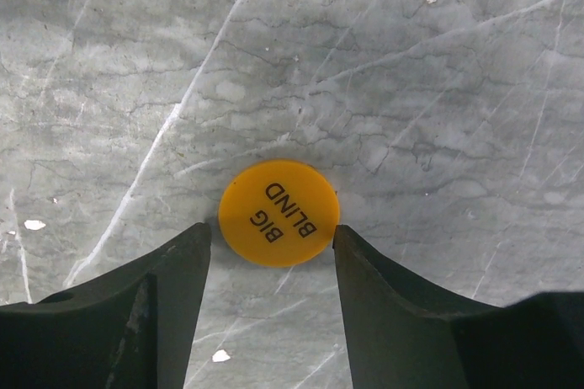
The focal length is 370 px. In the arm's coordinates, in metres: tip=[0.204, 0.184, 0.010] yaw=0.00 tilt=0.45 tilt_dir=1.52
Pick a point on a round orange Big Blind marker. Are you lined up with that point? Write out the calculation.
Round orange Big Blind marker: pixel (278, 208)
Where the gripper would land: (270, 230)
Error right in the image ≈ 0.003 m
Error up in the image ≈ 0.010 m
Image right, in the arm's axes = (cos(yaw), sin(yaw)) = (cos(0.00), sin(0.00)) = (1.000, 0.000)
Image up, in the arm's axes = (-sin(yaw), cos(yaw)) = (0.000, 1.000)
Move = error right · image right + error up · image up = 0.003 · (1.000, 0.000) + 0.010 · (0.000, 1.000) = (0.003, 0.010) m
New position = tip + move = (0.204, 0.184) + (0.003, 0.010) = (0.207, 0.194) m
Distance to move = √(0.003² + 0.010²) = 0.010 m
Lined up (within 0.02 m)? 0.010 < 0.02, so yes
